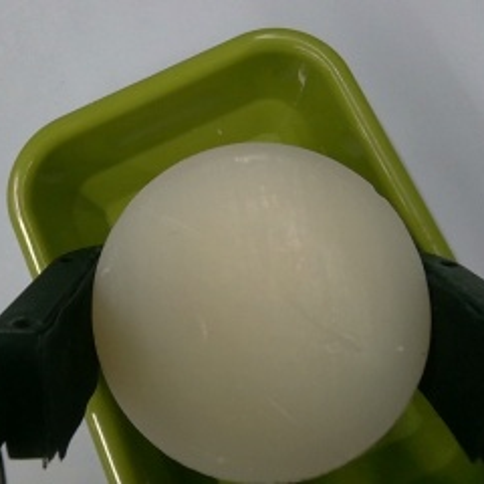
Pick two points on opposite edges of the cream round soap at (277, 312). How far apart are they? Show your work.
Physical size ≈ 6.0 cm
Edge pixels: (93, 312), (428, 312)
Apparent size = 428 − 93 = 335 px
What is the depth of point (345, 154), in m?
0.115
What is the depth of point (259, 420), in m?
0.071
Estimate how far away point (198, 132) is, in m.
0.128
